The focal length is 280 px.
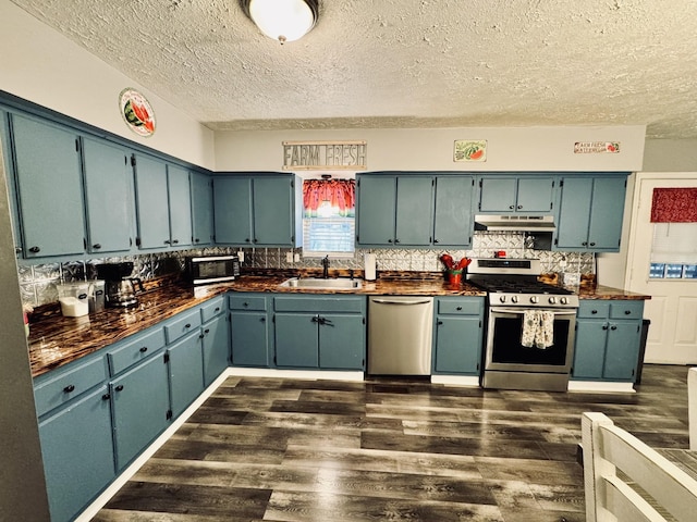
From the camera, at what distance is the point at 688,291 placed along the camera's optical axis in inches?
135

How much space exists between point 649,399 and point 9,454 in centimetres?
436

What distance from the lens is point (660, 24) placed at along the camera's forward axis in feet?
5.02

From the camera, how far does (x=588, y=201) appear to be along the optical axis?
3070mm

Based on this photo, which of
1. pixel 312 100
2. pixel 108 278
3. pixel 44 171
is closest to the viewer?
pixel 44 171

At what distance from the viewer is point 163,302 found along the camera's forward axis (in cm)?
232

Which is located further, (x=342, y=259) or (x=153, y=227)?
(x=342, y=259)

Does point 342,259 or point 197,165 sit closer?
point 197,165

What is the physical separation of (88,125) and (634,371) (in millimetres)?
5030

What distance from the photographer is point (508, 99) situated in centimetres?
247

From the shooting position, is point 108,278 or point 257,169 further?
point 257,169

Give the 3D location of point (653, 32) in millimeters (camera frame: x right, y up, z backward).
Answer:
(1709, 1283, -1590)

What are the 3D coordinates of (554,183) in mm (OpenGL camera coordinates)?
(2230, 841, -3070)

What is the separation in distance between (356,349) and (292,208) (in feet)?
5.65

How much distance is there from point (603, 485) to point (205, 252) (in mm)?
3891

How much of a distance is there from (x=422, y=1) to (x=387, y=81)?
76 cm

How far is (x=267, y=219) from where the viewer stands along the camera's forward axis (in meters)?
3.29

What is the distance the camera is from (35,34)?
1.58m

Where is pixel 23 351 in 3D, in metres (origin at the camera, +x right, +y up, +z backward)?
(-0.86, -0.24, -0.76)

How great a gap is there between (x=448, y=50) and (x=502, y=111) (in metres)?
1.26

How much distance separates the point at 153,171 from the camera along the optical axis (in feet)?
7.89

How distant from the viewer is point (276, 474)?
182cm

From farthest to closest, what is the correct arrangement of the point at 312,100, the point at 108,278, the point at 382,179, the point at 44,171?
the point at 382,179 → the point at 312,100 → the point at 108,278 → the point at 44,171
